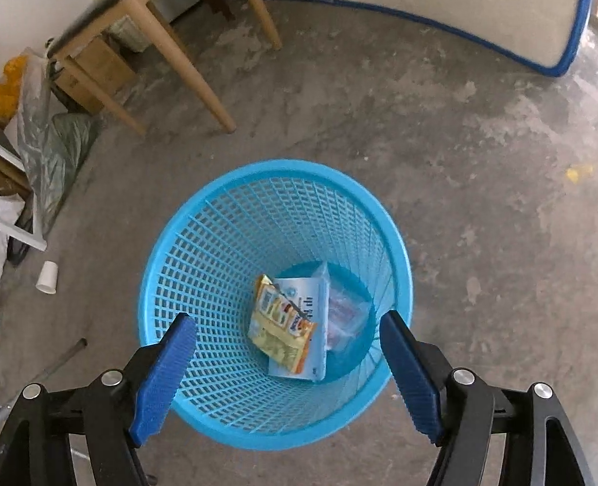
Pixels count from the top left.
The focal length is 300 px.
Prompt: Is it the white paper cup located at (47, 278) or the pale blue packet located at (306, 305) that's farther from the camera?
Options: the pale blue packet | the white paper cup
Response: the white paper cup

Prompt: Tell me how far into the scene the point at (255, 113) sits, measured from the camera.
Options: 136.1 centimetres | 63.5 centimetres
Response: 63.5 centimetres

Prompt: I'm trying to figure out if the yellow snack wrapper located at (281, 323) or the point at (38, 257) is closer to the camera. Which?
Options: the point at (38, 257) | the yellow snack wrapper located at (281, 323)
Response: the yellow snack wrapper located at (281, 323)

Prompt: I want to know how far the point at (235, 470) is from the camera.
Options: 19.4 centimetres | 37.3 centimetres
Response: 37.3 centimetres

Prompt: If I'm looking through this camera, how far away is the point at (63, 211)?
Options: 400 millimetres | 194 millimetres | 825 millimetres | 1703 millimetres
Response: 825 millimetres

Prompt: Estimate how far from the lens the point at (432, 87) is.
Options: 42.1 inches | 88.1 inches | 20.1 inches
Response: 20.1 inches

